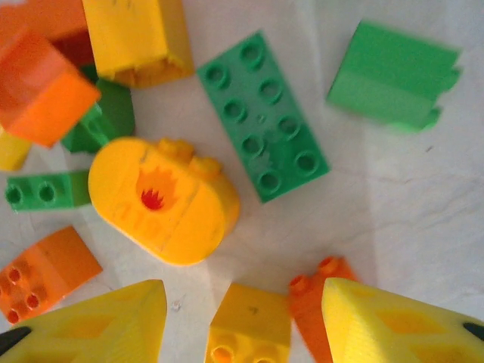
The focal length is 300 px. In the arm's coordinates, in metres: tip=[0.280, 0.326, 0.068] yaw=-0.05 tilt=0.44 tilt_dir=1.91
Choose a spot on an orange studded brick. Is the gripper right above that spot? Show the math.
Orange studded brick: at (311, 299)
Going straight down, the gripper lands at: (261, 247)
Gap right in the picture ≈ 0.023 m
Gap up in the picture ≈ -0.016 m
Picture right, in the arm's axes = (cos(yaw), sin(yaw)) = (cos(-0.05), sin(-0.05)) = (0.999, -0.050)
Picture up, in the arm's axes = (-sin(yaw), cos(yaw)) = (0.050, 0.999)
Move = gap right × picture right + gap up × picture up = 0.023 × (0.999, -0.050) + (-0.016) × (0.050, 0.999) = (0.022, -0.017) m
New position = tip + move = (0.280, 0.326) + (0.022, -0.017) = (0.302, 0.309) m
Length of the move = √(0.022² + (-0.017)²) = 0.028 m
Lined up (within 0.02 m)? 0.028 ≥ 0.02, so no
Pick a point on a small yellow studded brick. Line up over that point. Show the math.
Small yellow studded brick: at (249, 329)
Going straight down, the gripper lands at: (261, 247)
Gap right in the picture ≈ -0.002 m
Gap up in the picture ≈ -0.023 m
Picture right, in the arm's axes = (cos(yaw), sin(yaw)) = (cos(-0.05), sin(-0.05)) = (0.999, -0.050)
Picture up, in the arm's axes = (-sin(yaw), cos(yaw)) = (0.050, 0.999)
Move = gap right × picture right + gap up × picture up = -0.002 × (0.999, -0.050) + (-0.023) × (0.050, 0.999) = (-0.003, -0.023) m
New position = tip + move = (0.280, 0.326) + (-0.003, -0.023) = (0.277, 0.303) m
Length of the move = √((-0.003)² + (-0.023)²) = 0.023 m
Lined up before the move (within 0.02 m)? 0.023 ≥ 0.02, so no
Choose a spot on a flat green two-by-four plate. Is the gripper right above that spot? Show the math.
Flat green two-by-four plate: at (264, 115)
Going straight down, the gripper lands at: (261, 247)
Gap right in the picture ≈ 0.004 m
Gap up in the picture ≈ 0.060 m
Picture right, in the arm's axes = (cos(yaw), sin(yaw)) = (cos(-0.05), sin(-0.05)) = (0.999, -0.050)
Picture up, in the arm's axes = (-sin(yaw), cos(yaw)) = (0.050, 0.999)
Move = gap right × picture right + gap up × picture up = 0.004 × (0.999, -0.050) + 0.060 × (0.050, 0.999) = (0.007, 0.060) m
New position = tip + move = (0.280, 0.326) + (0.007, 0.060) = (0.287, 0.386) m
Length of the move = √(0.007² + 0.060²) = 0.060 m
Lined up (within 0.02 m)? 0.060 ≥ 0.02, so no
